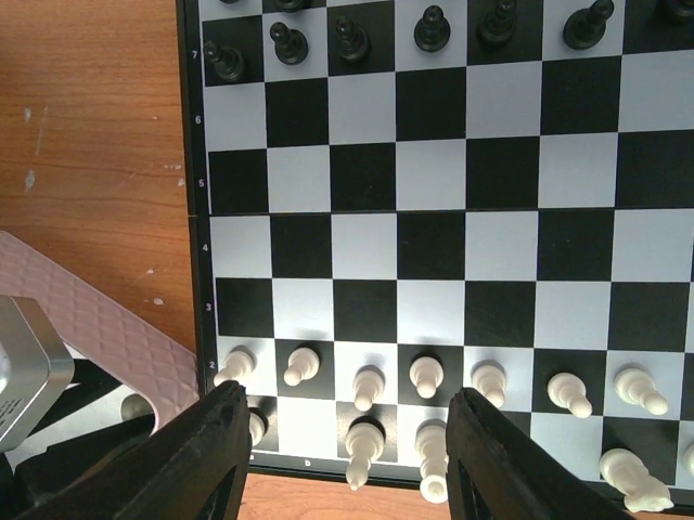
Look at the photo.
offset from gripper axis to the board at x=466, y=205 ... Right 52 millimeters; up 5 millimeters.
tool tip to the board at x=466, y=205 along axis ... 114 millimeters.
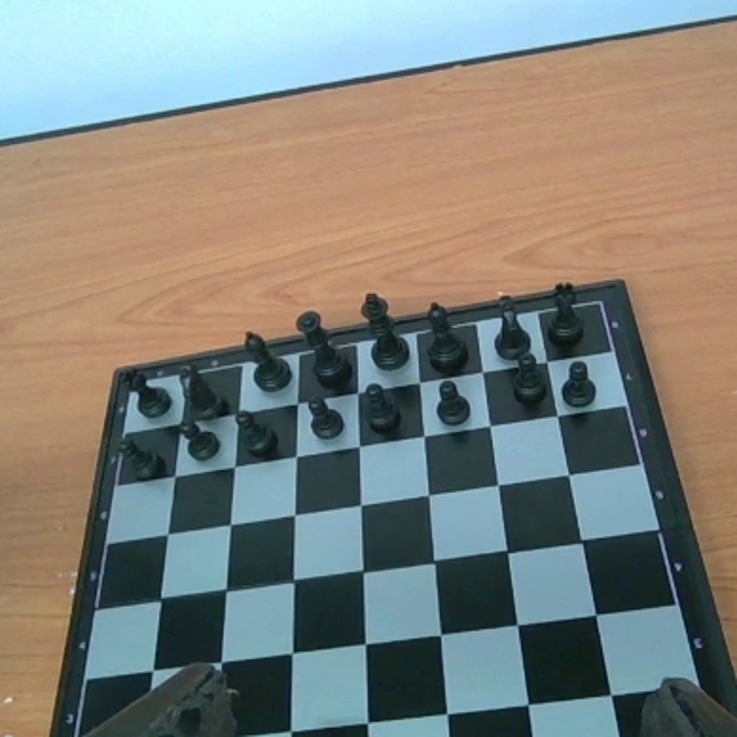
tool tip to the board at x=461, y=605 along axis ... 174 millimeters.
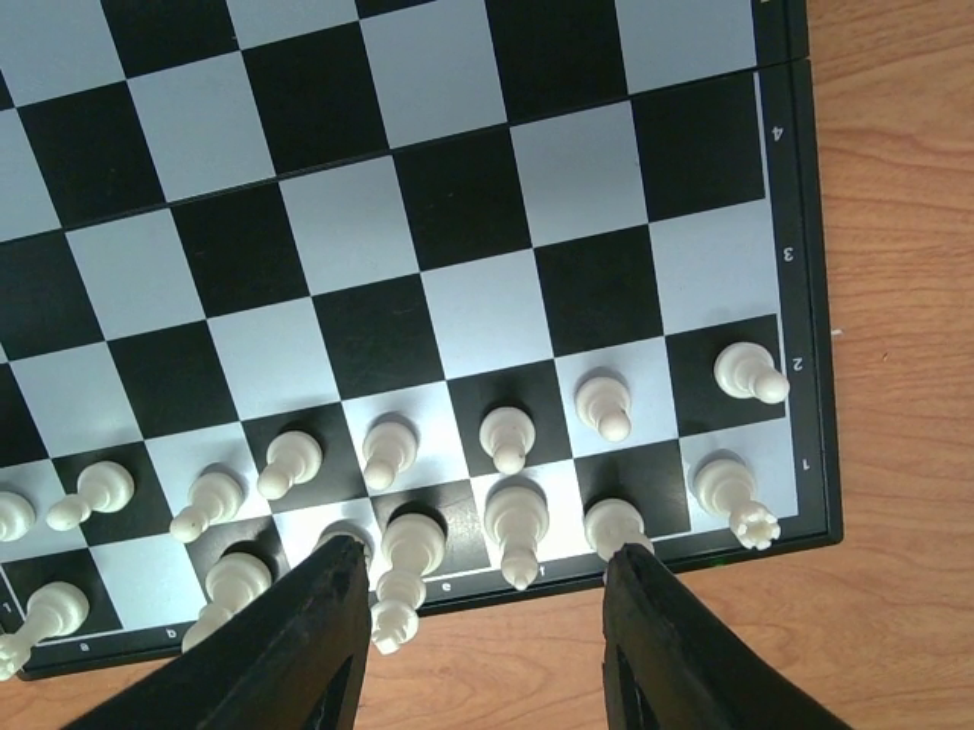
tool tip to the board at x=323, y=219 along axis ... 90 millimeters.
